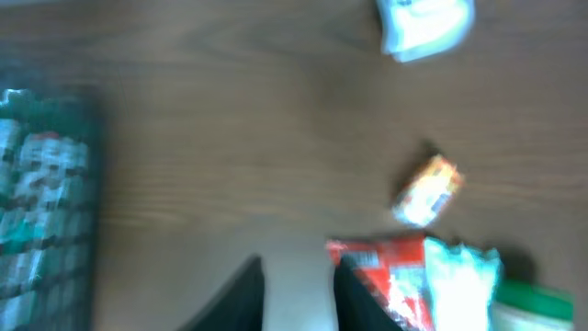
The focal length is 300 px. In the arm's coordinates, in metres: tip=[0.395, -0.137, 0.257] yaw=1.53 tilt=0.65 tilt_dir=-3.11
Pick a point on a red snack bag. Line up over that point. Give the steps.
Red snack bag: at (385, 276)
Spot straight below the gripper: (305, 236)
Gap right in the image ≈ 0.085 m
Gap up in the image ≈ -0.038 m
Image right, in the arm's axes = (cos(yaw), sin(yaw)) = (cos(1.53), sin(1.53)) = (0.041, 0.999)
Image up, in the arm's axes = (-sin(yaw), cos(yaw)) = (-0.999, 0.041)
Move = gap right * image right + gap up * image up = 0.085 * (0.041, 0.999) + (-0.038) * (-0.999, 0.041) = (0.041, 0.083) m
Target = tip + move = (0.395, -0.137) + (0.041, 0.083) = (0.436, -0.054) m
Distance to move = sqrt(0.041^2 + 0.083^2) = 0.093 m
Lined up before moving (within 0.02 m)? 0.093 >= 0.02, so no
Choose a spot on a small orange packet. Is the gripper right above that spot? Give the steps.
Small orange packet: at (426, 189)
Spot straight below the gripper: (305, 236)
Gap right in the image ≈ 0.125 m
Gap up in the image ≈ 0.051 m
Image right, in the arm's axes = (cos(yaw), sin(yaw)) = (cos(1.53), sin(1.53)) = (0.041, 0.999)
Image up, in the arm's axes = (-sin(yaw), cos(yaw)) = (-0.999, 0.041)
Move = gap right * image right + gap up * image up = 0.125 * (0.041, 0.999) + 0.051 * (-0.999, 0.041) = (-0.046, 0.127) m
Target = tip + move = (0.395, -0.137) + (-0.046, 0.127) = (0.349, -0.010) m
Distance to move = sqrt((-0.046)^2 + 0.127^2) = 0.135 m
Lined up (within 0.02 m)? 0.135 >= 0.02, so no
